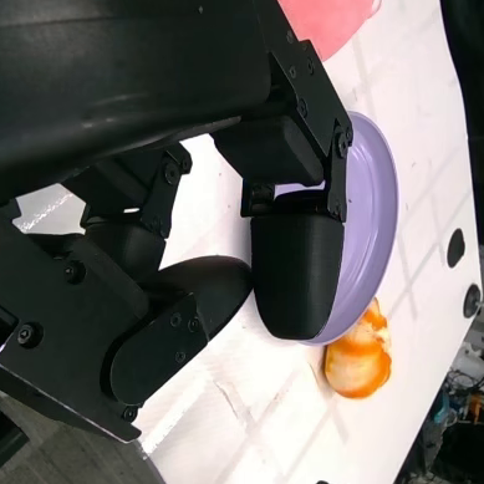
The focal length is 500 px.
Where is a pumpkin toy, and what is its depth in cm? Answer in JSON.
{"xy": [358, 356], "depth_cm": 45.5}
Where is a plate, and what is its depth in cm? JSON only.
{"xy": [372, 194], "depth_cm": 47.2}
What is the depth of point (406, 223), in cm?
56.2
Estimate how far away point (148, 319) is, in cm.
9.2
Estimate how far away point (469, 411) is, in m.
2.178
